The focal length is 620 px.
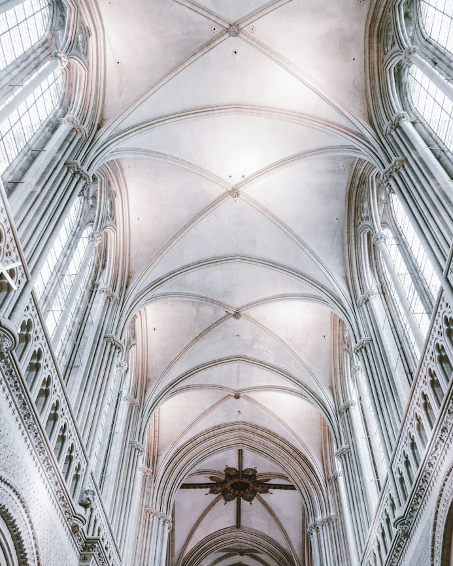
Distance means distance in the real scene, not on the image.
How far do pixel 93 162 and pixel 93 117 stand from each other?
1.44 metres

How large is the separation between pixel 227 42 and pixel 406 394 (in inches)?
397

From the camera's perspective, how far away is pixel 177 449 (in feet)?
83.7

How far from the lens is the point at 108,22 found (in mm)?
16114

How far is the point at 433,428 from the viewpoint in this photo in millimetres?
10814

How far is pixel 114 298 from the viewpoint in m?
17.9

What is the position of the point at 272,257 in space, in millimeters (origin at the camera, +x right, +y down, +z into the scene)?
(1542, -826, 20525)

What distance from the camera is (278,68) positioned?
16.8 metres

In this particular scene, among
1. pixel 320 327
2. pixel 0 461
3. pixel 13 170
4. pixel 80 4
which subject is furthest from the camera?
pixel 320 327

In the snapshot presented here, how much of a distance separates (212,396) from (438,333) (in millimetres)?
15769

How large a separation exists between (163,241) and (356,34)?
8.24 metres

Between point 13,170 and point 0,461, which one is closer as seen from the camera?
point 0,461

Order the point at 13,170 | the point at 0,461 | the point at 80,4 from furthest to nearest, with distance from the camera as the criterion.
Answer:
the point at 80,4, the point at 13,170, the point at 0,461

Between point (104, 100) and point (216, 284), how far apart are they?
295 inches

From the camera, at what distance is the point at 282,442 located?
26041 mm

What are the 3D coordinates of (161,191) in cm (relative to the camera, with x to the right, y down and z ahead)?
(-199, -280, 1926)

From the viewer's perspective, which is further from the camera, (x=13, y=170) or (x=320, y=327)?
(x=320, y=327)

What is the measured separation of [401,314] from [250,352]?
969 cm

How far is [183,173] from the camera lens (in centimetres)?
1894

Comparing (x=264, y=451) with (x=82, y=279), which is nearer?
(x=82, y=279)

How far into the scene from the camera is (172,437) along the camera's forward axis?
25.6 m

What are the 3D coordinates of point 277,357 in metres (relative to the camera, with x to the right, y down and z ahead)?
(1.95, 2.86, 23.40)

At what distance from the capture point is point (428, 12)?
14.2 metres
